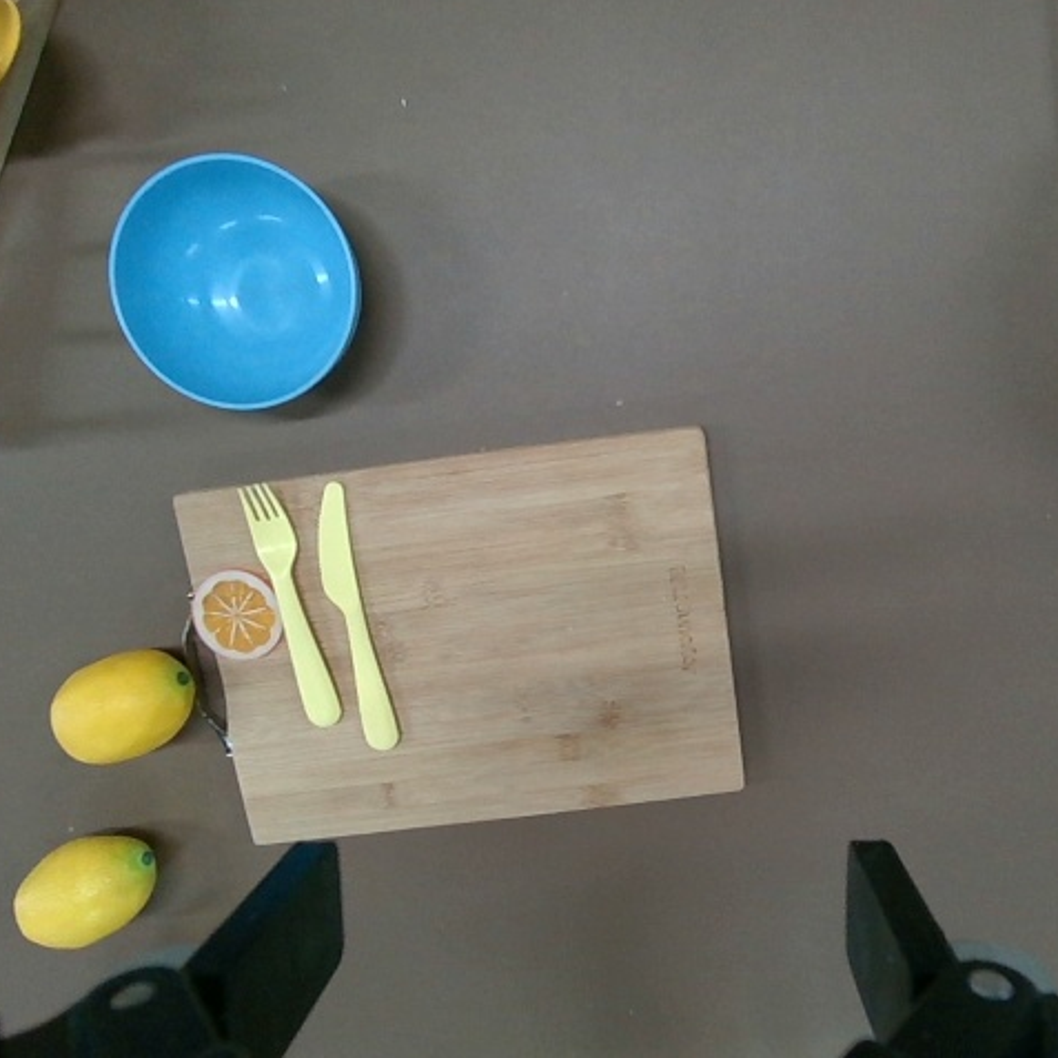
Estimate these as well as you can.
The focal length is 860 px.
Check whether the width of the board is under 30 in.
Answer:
yes
